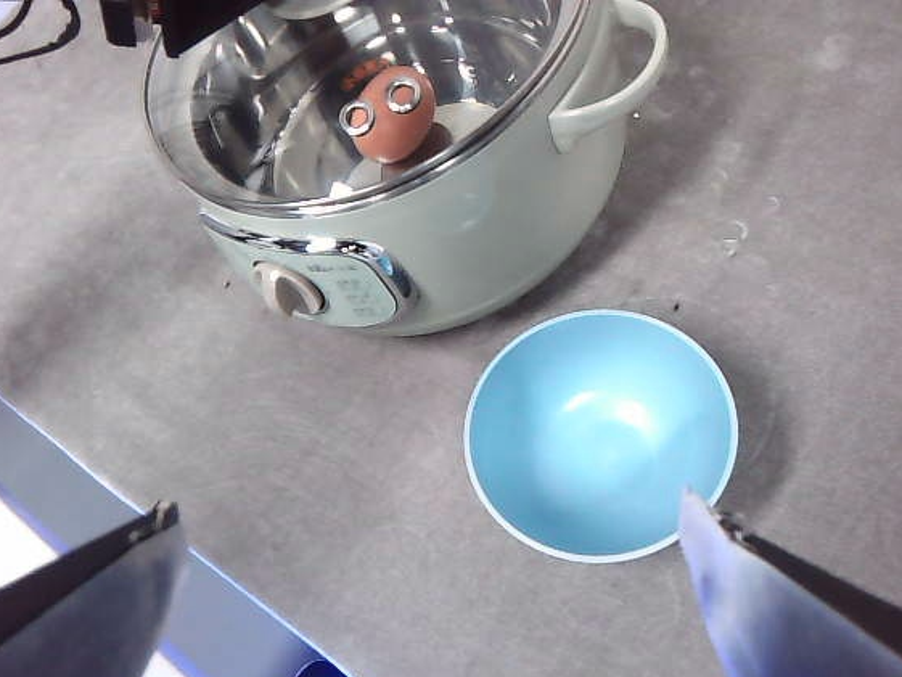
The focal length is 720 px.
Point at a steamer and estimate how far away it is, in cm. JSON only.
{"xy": [444, 225], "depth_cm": 33.2}
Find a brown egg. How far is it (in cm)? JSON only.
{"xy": [396, 116], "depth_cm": 40.0}
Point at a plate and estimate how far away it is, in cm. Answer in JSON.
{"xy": [602, 434], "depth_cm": 37.4}
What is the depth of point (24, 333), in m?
0.551
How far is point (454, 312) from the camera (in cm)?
38.9
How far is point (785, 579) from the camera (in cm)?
10.2
